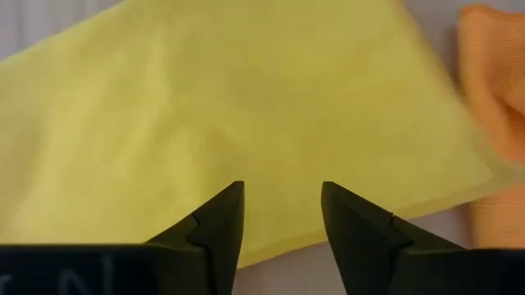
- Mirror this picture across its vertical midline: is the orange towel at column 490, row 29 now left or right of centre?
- left
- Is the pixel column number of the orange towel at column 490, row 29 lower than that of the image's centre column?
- no
